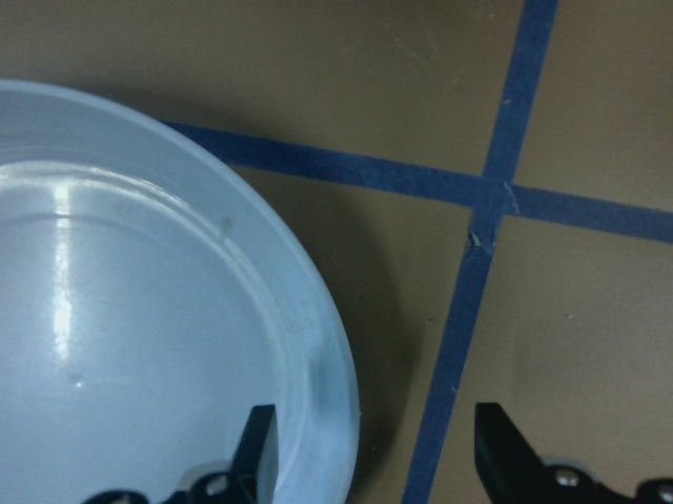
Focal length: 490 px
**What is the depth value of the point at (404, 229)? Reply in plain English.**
Maybe 159 mm.

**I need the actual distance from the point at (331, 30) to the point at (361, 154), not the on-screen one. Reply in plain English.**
It's about 37 mm.

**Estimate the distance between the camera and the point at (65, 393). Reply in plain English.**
The camera is 173 mm from the point at (65, 393).

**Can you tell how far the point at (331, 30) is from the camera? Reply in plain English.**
Roughly 146 mm from the viewpoint.

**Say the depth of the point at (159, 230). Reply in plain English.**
I'd say 157 mm.

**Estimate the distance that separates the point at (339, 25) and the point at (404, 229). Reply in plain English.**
Roughly 65 mm.

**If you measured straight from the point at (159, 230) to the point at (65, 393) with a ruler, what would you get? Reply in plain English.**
71 mm

